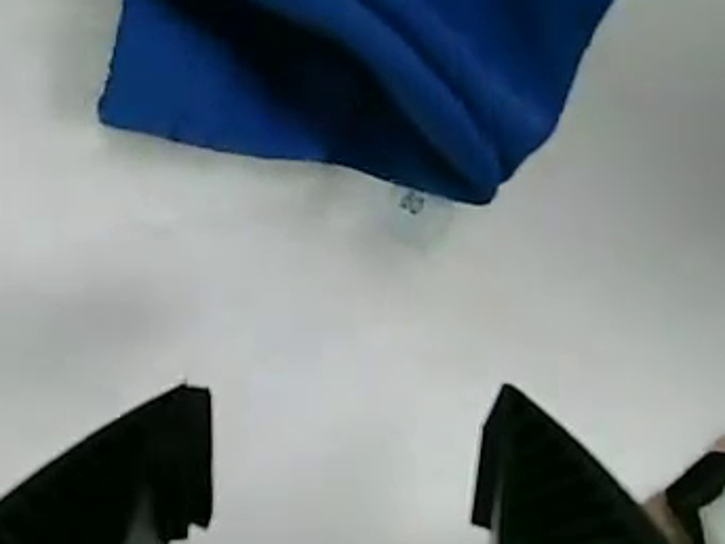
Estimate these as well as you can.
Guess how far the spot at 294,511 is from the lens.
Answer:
The depth is 215 millimeters.
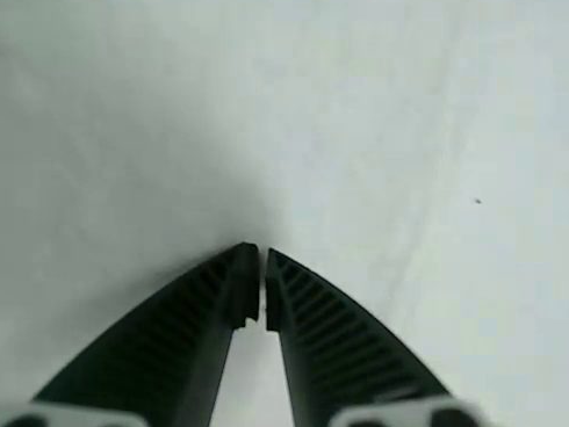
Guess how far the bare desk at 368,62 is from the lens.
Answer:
The depth is 116 millimeters.
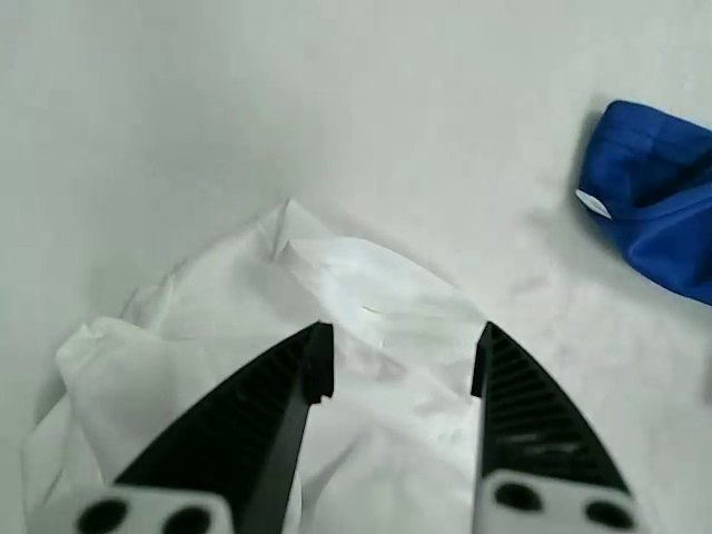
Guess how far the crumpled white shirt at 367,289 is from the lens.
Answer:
The depth is 244 millimeters.
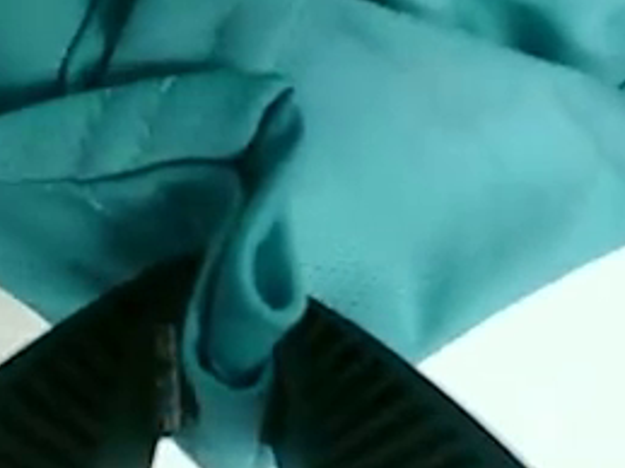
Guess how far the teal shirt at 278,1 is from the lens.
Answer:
The depth is 134 millimeters.
